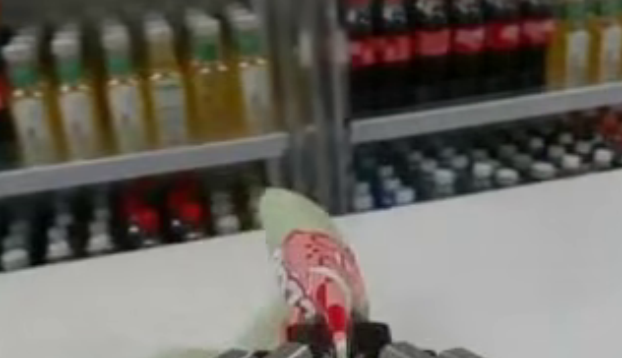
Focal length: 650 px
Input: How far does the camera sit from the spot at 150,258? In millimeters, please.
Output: 536 mm
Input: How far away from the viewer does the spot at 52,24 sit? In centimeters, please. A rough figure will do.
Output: 116 cm
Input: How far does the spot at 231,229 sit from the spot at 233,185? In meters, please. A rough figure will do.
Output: 0.19 m
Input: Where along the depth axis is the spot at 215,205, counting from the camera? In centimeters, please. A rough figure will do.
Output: 123 cm
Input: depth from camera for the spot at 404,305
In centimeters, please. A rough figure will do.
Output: 45 cm
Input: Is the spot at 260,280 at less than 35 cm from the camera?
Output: No
